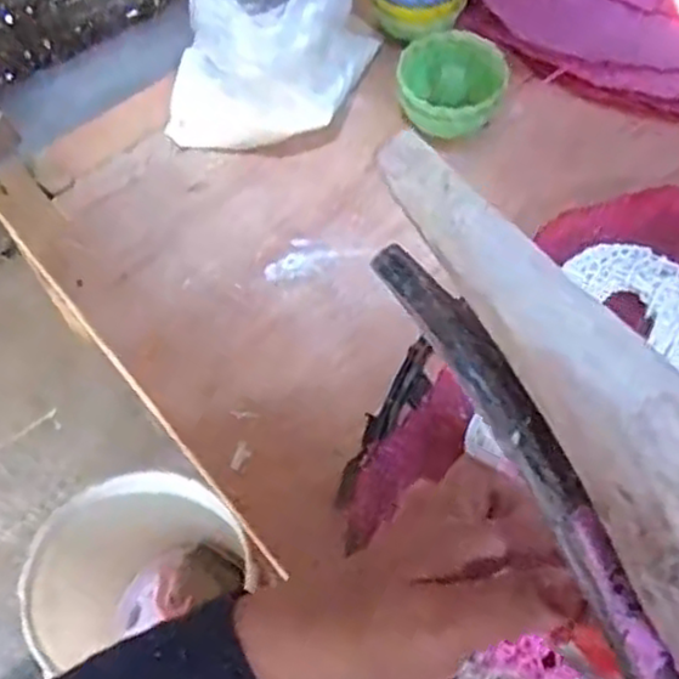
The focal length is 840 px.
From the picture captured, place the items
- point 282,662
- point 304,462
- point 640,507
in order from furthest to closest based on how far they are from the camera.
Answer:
1. point 304,462
2. point 282,662
3. point 640,507

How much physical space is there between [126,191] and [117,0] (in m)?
0.331

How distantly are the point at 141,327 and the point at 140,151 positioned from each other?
12.4cm

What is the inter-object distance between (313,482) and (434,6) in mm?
302

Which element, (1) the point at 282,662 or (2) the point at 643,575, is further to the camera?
(1) the point at 282,662

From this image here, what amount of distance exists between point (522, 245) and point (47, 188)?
0.365 metres

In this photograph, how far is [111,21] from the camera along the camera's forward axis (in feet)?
2.465

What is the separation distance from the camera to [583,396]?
0.213m

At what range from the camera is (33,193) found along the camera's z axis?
498 mm

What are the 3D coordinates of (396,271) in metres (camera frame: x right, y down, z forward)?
(0.017, -0.020, 0.252)

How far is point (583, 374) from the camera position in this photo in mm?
214

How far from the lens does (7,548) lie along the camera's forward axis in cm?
97.4

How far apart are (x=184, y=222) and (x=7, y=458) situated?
1.635ft

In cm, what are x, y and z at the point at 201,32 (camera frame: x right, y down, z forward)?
(-7.7, -17.2, 47.2)

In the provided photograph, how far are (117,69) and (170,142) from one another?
1.013 ft

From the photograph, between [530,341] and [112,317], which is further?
[112,317]

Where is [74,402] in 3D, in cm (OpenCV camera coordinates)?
(-27.2, 6.5, 86.6)

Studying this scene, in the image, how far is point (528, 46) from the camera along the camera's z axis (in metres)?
0.517

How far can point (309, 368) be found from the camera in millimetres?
435

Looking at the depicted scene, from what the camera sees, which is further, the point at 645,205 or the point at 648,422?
the point at 645,205

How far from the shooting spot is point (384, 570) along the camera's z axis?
0.907ft

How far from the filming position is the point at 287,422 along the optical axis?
418 mm

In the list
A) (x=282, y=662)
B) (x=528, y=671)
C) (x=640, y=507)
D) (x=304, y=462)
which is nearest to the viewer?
(x=640, y=507)
